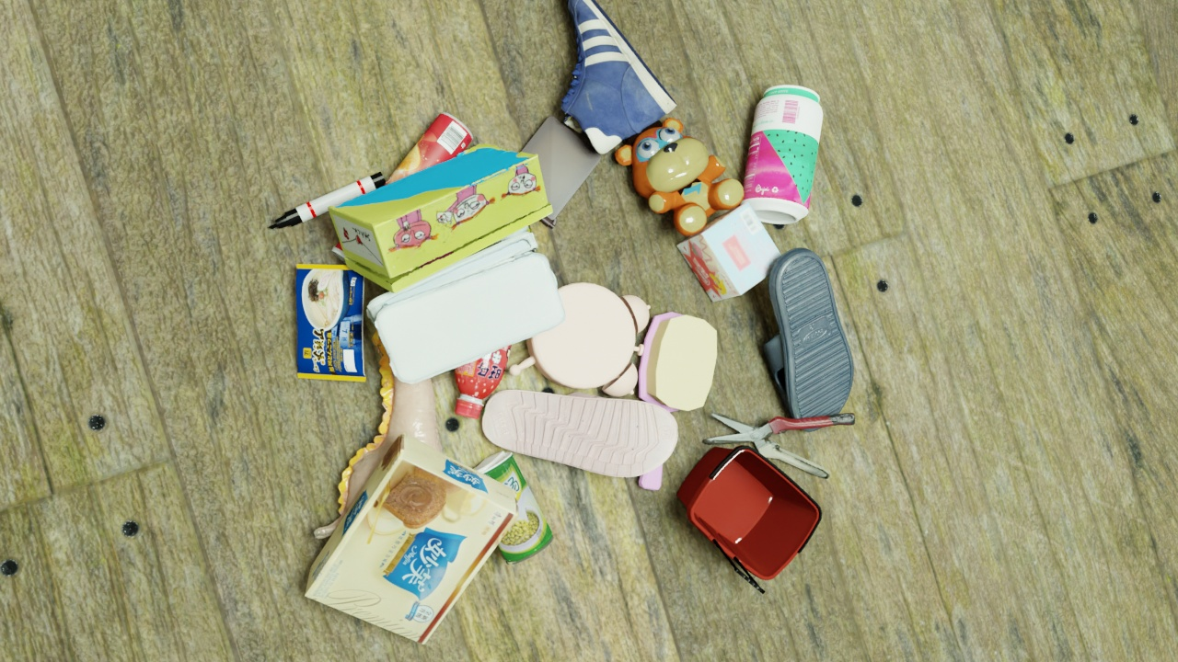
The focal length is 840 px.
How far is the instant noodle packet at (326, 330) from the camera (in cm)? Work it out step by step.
Edge pixels: (329, 265), (330, 379)
Real span across the view ≈ 13.4 cm
Apparent span = √((330 - 329)² + (379 - 265)²) = 114 px
Distance = focal length × real span / apparent span = 840 × 13.4 / 114 = 98.7 cm
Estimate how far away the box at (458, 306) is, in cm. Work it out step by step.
Edge pixels: (385, 352), (556, 277)
Real span across the view ≈ 21.3 cm
Apparent span = √((556 - 385)² + (352 - 277)²) = 187 px
Distance = focal length × real span / apparent span = 840 × 21.3 / 187 = 95.7 cm
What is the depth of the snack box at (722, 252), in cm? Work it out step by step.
Edge pixels: (696, 277), (768, 232)
Real span across the view ≈ 10.8 cm
Apparent span = √((768 - 696)² + (277 - 232)²) = 85 px
Distance = focal length × real span / apparent span = 840 × 10.8 / 85 = 106.7 cm
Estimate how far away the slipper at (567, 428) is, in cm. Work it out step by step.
Edge pixels: (481, 422), (676, 444)
Real span across the view ≈ 24.3 cm
Apparent span = √((676 - 481)² + (444 - 422)²) = 196 px
Distance = focal length × real span / apparent span = 840 × 24.3 / 196 = 104.1 cm
